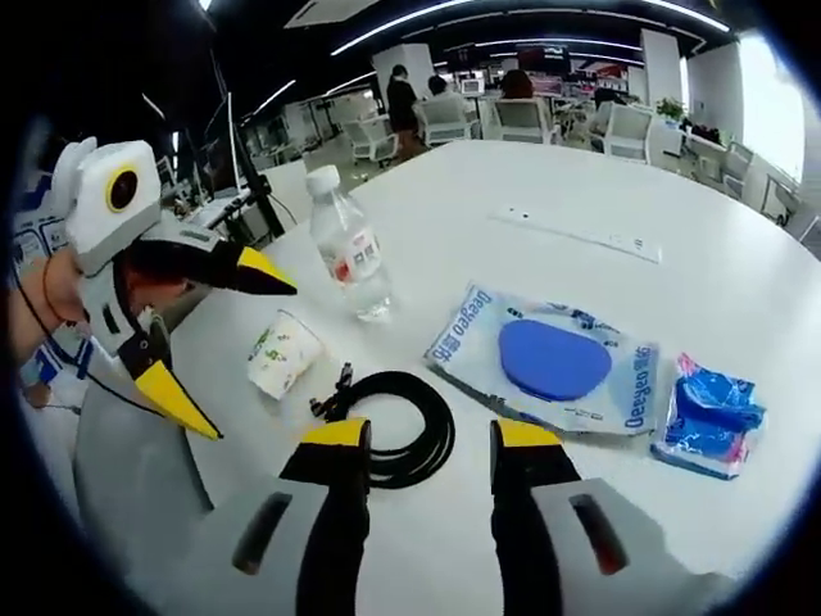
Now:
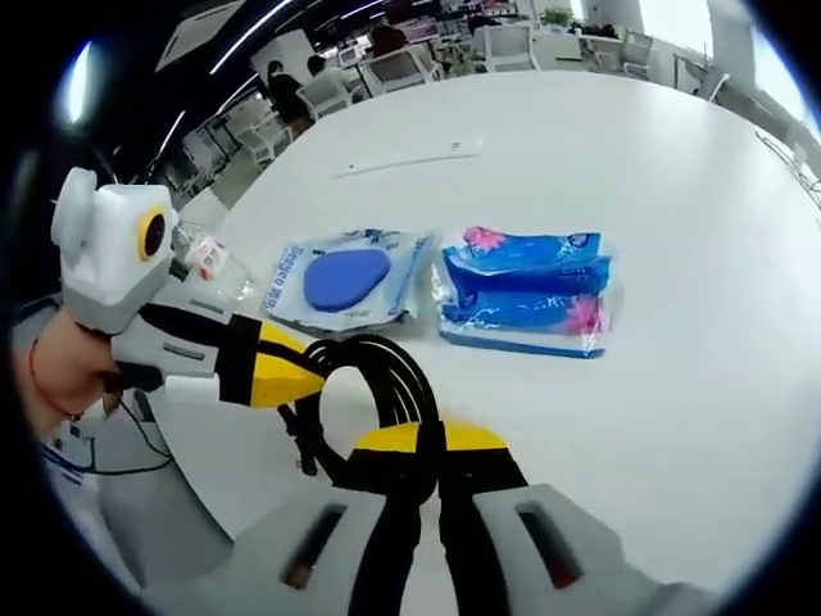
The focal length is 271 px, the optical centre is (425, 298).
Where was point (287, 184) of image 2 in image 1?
[430, 198]
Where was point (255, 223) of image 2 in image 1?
[387, 227]
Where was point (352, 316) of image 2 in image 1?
[578, 414]
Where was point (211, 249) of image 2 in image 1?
[367, 245]
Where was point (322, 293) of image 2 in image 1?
[530, 371]
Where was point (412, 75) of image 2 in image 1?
[532, 128]
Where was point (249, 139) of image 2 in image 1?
[354, 132]
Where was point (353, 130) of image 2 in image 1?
[506, 170]
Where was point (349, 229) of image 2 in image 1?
[550, 299]
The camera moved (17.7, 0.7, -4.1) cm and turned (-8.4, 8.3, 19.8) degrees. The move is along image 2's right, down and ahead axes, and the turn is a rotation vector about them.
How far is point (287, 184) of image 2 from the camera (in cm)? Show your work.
In image 1: (430, 198)
Lens distortion: too large to triangulate
Depth by eye ≈ 54.1 cm
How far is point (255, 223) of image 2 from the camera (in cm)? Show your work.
In image 1: (387, 227)
Lens distortion: too large to triangulate
Depth by eye ≈ 48.5 cm
